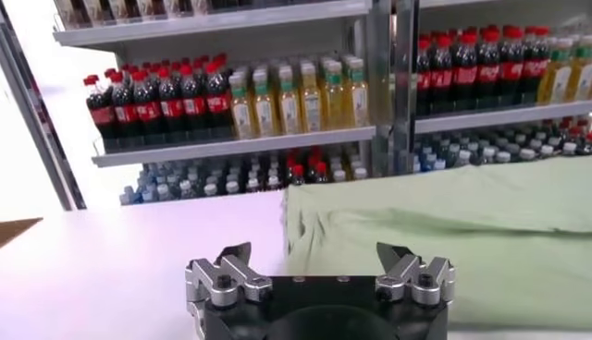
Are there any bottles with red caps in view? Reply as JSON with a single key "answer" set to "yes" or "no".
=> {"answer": "yes"}
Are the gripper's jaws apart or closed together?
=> Apart
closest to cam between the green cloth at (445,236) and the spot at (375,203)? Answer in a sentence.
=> From the camera's viewpoint, the closer of the green cloth at (445,236) and the spot at (375,203) is the green cloth at (445,236).
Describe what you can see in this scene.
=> A two-jawed gripper is at the bottom of the view, in front of a white surface with a rumpled pale green cloth lying on its right side. Behind it are shelves stocked with rows of bottles, including dark ones with red caps and labels and others holding a yellowish drink.
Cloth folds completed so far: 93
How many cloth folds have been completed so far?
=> So far, 93 cloth folds have been completed.
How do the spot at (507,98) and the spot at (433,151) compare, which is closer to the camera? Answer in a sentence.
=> The nearer to the camera, of the spot at (507,98) and the spot at (433,151), is the spot at (507,98).
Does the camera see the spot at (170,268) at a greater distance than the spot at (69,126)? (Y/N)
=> N.
